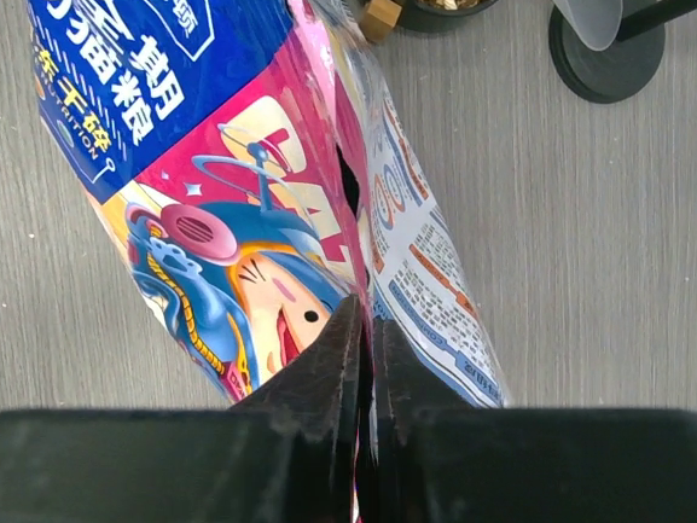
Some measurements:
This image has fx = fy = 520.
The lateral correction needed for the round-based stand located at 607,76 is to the right.
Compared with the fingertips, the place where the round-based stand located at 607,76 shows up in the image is higher.
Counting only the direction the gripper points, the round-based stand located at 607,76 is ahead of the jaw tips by 12.7 inches.
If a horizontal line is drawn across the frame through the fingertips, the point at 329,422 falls below it.
